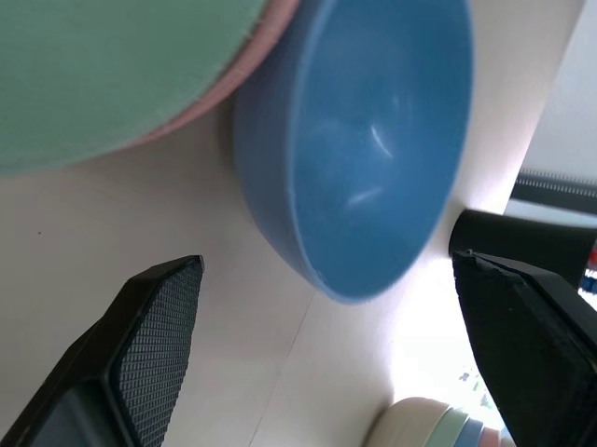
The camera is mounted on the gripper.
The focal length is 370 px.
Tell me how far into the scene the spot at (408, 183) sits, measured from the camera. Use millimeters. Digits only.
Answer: 199
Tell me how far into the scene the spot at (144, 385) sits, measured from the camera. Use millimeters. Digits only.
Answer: 66
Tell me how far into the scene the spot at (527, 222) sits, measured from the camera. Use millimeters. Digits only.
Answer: 346
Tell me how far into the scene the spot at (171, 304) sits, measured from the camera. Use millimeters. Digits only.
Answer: 79
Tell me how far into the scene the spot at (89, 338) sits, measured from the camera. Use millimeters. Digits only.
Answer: 63
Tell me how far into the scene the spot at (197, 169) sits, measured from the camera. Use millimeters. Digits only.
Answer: 125
